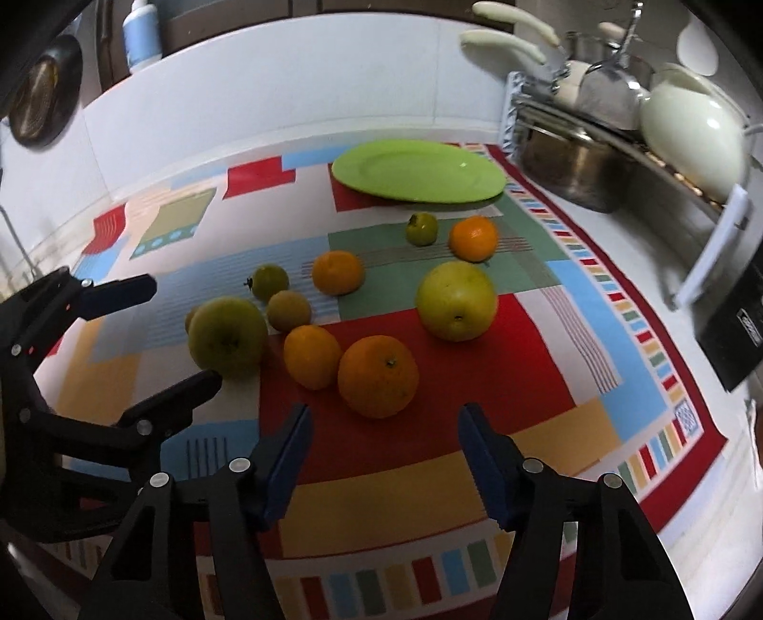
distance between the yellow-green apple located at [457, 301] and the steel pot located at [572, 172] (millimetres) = 332
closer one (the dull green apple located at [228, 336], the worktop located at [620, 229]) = dull green apple
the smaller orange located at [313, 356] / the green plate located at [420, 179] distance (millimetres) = 283
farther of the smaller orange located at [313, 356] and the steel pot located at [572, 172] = steel pot
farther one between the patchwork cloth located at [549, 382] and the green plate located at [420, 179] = green plate
